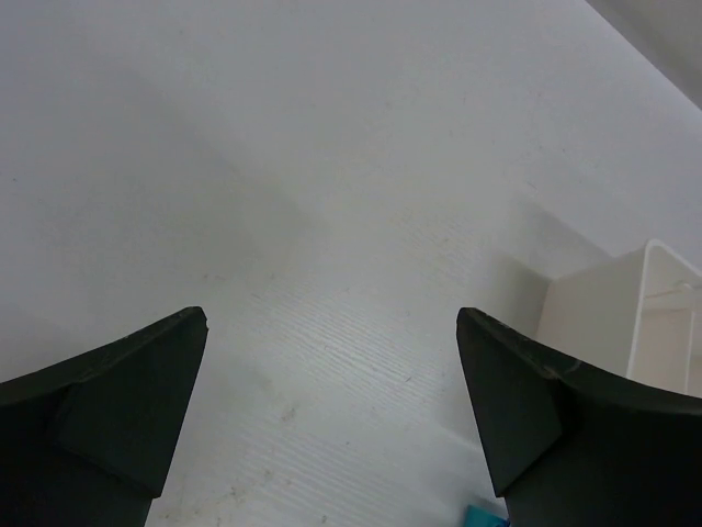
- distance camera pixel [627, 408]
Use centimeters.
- around 6.3 cm
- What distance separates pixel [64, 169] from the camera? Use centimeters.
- around 23.6 cm
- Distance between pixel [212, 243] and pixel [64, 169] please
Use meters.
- around 0.088 m
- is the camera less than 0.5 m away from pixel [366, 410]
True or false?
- true
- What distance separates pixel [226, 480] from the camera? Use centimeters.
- around 23.6 cm
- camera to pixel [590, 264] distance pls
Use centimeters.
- around 38.6 cm
